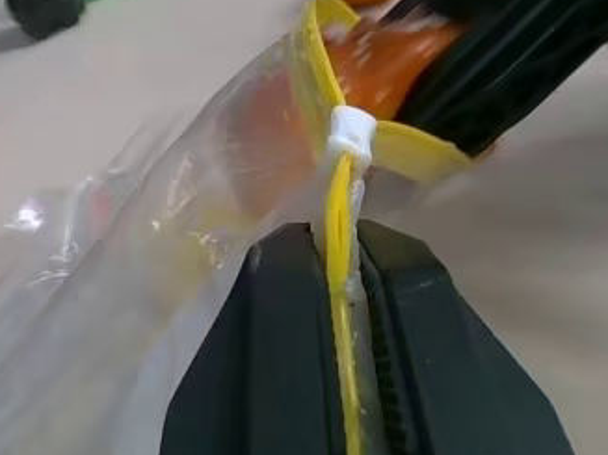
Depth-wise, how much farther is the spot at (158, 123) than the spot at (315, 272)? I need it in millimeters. 259 mm
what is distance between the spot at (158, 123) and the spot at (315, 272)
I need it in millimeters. 273 mm
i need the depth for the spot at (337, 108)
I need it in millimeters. 115 mm
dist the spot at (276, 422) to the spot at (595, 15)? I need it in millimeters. 120 mm
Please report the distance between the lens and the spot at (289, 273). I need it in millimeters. 79 mm
